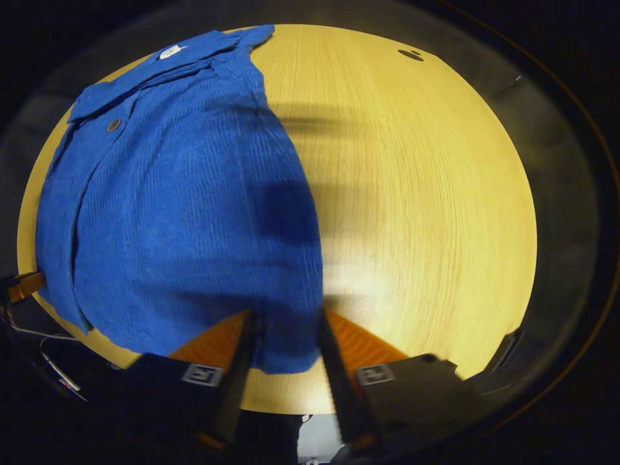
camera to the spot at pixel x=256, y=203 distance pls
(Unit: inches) It's roughly 5.3 in from the lens.
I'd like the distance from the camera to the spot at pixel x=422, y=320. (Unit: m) 0.135 m from the camera.
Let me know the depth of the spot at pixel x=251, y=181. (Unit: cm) About 13.5 cm.
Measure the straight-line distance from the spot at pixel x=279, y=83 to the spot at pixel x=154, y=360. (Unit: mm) About 272 mm, straight-line.
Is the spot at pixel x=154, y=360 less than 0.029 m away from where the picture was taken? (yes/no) No.
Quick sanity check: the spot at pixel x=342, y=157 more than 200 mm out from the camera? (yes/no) No.
